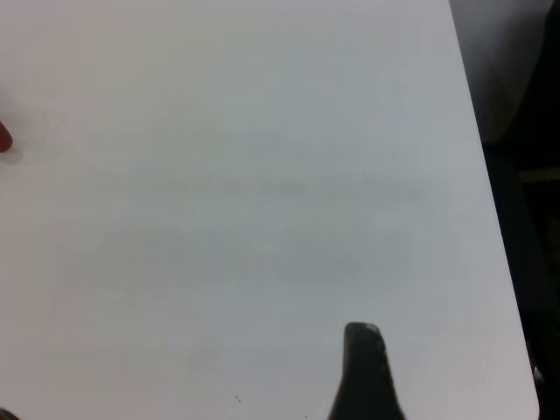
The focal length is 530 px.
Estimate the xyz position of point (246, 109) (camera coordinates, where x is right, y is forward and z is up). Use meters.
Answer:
(-0.033, 0.602, 0.119)

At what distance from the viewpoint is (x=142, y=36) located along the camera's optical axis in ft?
2.142

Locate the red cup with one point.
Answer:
[2,137]

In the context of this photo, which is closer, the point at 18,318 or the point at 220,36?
the point at 18,318

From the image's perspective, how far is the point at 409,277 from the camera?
0.507 m

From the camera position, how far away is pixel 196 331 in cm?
47.7

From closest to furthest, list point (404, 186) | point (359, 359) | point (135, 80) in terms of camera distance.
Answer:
point (359, 359), point (404, 186), point (135, 80)

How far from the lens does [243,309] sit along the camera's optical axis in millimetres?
488

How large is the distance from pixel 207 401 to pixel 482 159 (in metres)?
0.373

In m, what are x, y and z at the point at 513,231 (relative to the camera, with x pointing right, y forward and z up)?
(0.336, 0.757, -0.024)

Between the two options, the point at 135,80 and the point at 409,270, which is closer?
the point at 409,270

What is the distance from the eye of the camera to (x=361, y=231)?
0.530 m

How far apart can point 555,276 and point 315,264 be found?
1.359 feet

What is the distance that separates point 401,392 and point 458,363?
0.059 metres

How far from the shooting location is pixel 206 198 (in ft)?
1.785

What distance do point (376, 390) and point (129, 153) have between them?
512 mm

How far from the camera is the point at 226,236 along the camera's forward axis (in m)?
0.523

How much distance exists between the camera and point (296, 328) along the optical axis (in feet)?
1.576
